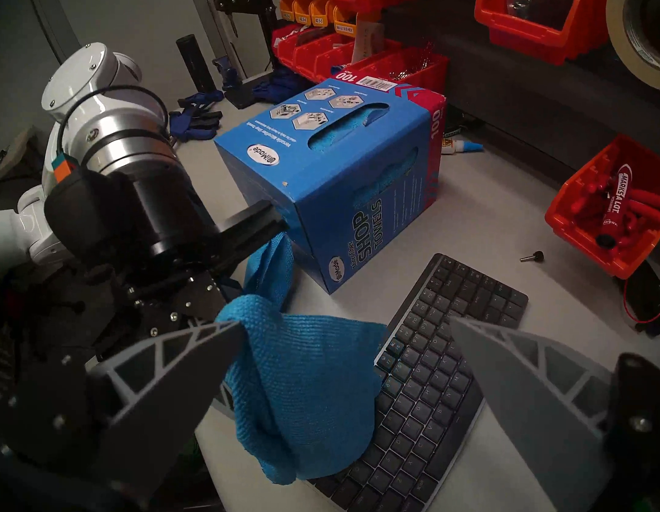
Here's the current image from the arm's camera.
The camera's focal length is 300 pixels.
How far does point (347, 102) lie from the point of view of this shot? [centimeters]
36.0 cm
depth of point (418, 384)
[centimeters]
30.1 cm
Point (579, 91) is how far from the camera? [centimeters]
31.4 cm
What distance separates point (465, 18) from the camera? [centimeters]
40.3 cm
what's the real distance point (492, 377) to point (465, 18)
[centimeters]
55.5 cm
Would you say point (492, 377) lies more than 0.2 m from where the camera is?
no
